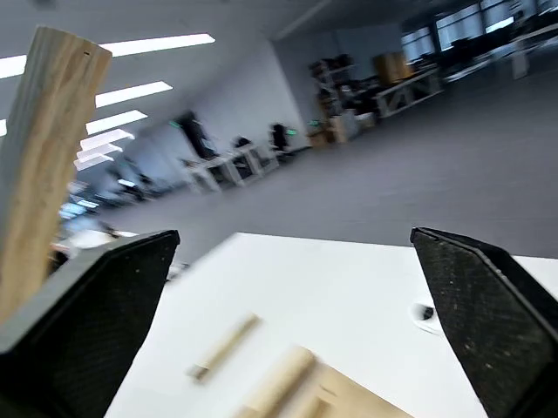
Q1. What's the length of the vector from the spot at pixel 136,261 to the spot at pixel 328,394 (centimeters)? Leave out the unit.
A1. 28.3

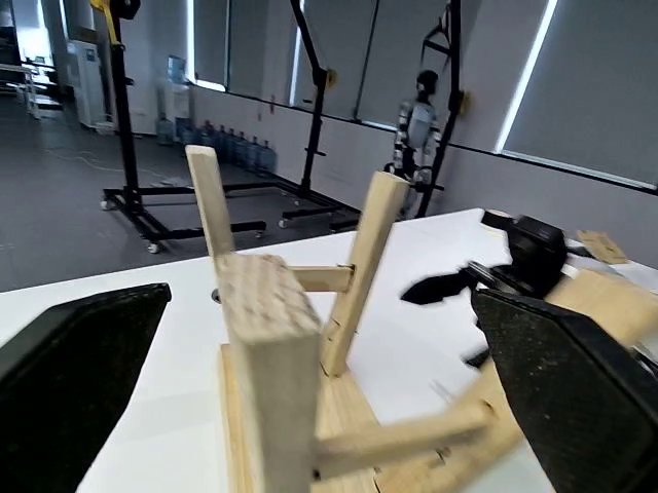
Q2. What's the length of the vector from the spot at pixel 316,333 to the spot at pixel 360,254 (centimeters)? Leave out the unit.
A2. 18.3

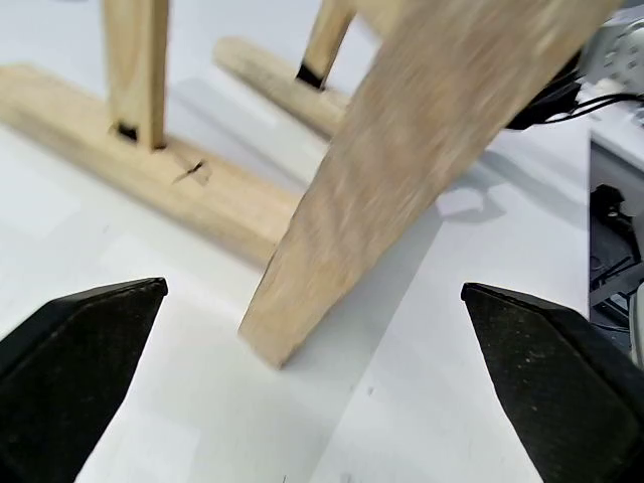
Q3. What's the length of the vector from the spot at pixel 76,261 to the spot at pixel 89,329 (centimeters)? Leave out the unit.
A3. 9.6

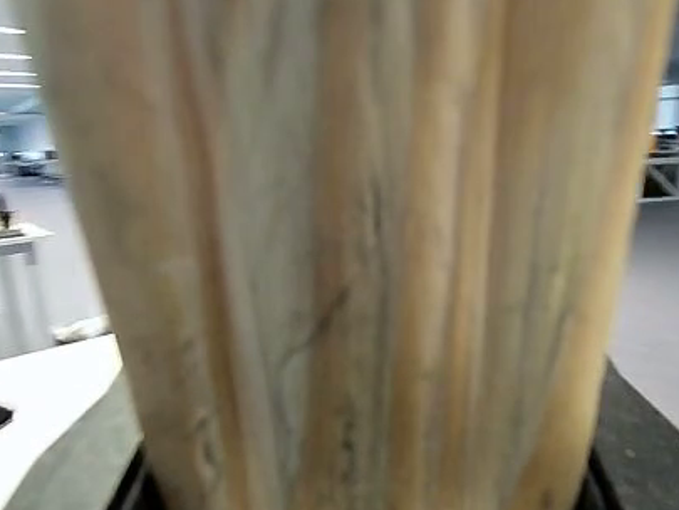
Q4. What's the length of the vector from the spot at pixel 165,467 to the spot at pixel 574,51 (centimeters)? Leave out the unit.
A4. 6.0

